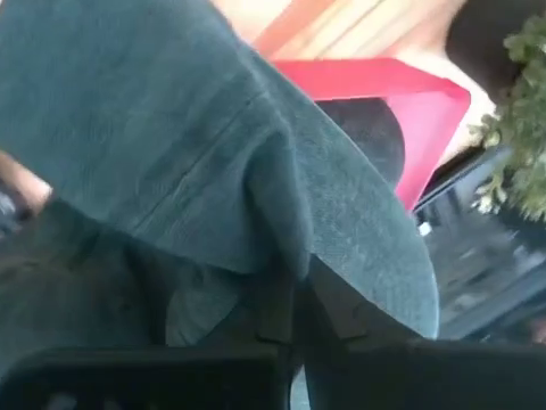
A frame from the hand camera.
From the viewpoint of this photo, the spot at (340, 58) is 0.282 meters away.
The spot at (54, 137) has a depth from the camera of 0.090 meters.
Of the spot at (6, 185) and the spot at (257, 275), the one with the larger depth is the spot at (6, 185).
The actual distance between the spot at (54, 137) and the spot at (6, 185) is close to 0.175 meters.
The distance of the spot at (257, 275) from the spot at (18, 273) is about 0.068 meters.
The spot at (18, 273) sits 0.101 meters from the camera.
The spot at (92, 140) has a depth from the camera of 0.091 meters.
